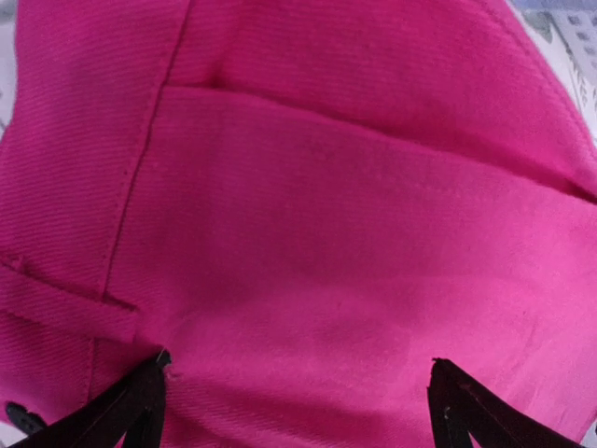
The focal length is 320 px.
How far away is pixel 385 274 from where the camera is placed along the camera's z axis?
104 millimetres

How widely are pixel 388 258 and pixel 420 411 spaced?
0.089 meters

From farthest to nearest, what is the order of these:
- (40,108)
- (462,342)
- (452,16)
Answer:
(462,342), (452,16), (40,108)

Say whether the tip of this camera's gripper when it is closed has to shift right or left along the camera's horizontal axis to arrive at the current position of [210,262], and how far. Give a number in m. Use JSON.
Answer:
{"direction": "left", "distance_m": 0.025}

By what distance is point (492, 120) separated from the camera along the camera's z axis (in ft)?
0.344

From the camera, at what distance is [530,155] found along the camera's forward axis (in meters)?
0.114

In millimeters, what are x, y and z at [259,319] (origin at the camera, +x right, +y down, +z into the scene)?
(-11, 31, 96)

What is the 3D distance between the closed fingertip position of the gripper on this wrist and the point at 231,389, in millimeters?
24

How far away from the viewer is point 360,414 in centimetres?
11.7

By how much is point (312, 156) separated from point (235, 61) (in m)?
0.035

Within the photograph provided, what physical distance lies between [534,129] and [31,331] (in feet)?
0.712

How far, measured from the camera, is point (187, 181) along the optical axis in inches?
3.32

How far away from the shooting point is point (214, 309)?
9.2 cm

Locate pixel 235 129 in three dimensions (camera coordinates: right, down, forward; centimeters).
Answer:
(-1.6, -2.5, 8.4)

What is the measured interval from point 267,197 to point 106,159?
0.155ft

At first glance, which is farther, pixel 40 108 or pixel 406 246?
pixel 406 246

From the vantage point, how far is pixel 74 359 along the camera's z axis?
83 mm

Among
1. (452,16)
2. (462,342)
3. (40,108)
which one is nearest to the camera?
(40,108)

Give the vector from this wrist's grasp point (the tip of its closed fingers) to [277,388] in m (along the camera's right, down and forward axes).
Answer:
(-0.007, 0.008, 0.009)

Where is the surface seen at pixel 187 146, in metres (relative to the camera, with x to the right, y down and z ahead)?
(-0.029, -0.020, 0.082)

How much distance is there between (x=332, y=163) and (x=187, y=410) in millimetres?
99

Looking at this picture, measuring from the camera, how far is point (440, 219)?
0.346 ft

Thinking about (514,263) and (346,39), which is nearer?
(346,39)

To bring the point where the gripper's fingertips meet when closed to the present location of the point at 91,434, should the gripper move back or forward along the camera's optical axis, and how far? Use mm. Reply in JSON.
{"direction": "back", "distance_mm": 43}

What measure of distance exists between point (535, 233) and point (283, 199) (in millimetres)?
125

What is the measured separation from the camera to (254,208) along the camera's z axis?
0.294ft

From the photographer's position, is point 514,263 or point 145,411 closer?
point 145,411
